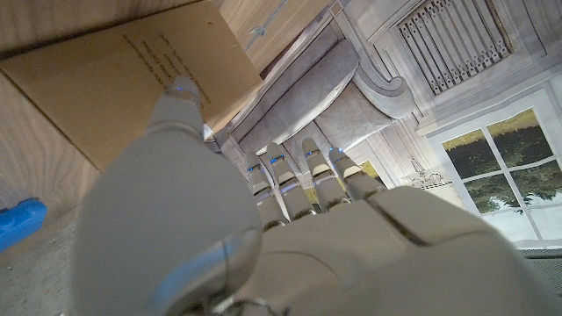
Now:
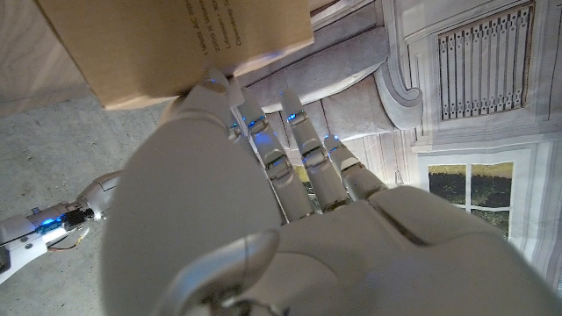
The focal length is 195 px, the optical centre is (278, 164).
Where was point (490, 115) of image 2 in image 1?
[481, 73]
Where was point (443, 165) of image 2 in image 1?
[457, 137]
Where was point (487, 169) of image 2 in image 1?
[506, 125]
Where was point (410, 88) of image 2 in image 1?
[391, 79]
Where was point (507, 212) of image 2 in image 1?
[554, 162]
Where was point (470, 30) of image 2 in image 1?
[424, 10]
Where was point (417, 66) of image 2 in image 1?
[389, 58]
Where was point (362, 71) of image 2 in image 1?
[341, 82]
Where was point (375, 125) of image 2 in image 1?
[372, 124]
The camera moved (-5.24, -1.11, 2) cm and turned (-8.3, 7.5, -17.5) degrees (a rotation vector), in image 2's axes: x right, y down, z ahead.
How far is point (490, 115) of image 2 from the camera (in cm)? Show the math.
Match in image 1: (481, 73)
Lens distortion: small, but non-square pixels can throw off triangulation
Estimated depth ≈ 46.4 cm
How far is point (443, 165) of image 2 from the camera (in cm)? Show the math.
Match in image 1: (457, 137)
Lens distortion: small
Without the rotation = (457, 137) rotated by (8.3, -7.5, 17.5) degrees = (420, 159)
Parallax in x = 420 - 443 = -23 px
Pixels from centre = 420 - 278 = 142 px
Depth = (focal length · move right - pixels from centre · move ahead) / parallax = (195 · (-5.24) - 142 · 2) / (-23) = (-1021.8 - 284) / (-23) = -1305.8 / (-23) = 56.8 cm
